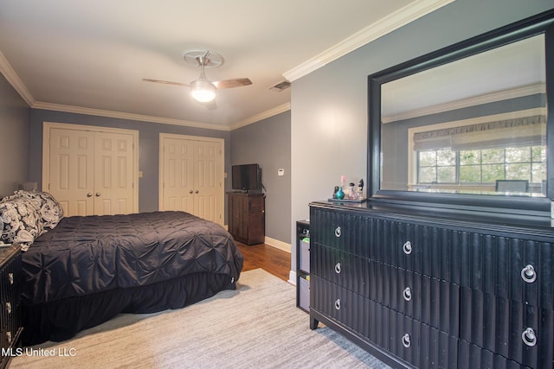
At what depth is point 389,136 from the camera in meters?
2.06

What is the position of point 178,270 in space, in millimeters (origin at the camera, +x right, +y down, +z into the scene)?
(-924, 814, 2477)

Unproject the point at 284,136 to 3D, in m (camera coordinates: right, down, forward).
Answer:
(0.13, -0.82, 4.51)

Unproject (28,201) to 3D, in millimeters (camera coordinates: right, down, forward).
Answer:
(-2452, 171, 2604)

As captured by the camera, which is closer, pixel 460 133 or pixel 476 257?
pixel 476 257

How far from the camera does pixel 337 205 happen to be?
1.92m

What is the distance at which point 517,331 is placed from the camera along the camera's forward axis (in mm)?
1096

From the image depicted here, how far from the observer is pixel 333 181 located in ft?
8.43

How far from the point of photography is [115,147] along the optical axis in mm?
4832

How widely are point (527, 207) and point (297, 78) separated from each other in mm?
2354

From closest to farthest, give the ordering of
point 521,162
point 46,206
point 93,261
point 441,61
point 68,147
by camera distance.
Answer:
point 521,162, point 441,61, point 93,261, point 46,206, point 68,147

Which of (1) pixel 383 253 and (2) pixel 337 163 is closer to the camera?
(1) pixel 383 253

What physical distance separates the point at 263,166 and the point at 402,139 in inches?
130

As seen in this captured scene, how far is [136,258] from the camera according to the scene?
2.32 meters

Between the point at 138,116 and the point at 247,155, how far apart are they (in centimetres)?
218

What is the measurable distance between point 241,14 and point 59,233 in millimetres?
2587

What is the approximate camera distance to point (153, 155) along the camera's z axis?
521 centimetres

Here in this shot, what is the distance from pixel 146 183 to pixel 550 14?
553cm

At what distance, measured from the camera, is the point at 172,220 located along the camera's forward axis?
3.30 m

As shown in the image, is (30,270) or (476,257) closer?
(476,257)

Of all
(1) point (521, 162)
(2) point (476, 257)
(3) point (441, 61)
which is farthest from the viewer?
(3) point (441, 61)

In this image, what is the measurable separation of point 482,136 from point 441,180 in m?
0.34

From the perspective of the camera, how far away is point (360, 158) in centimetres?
230
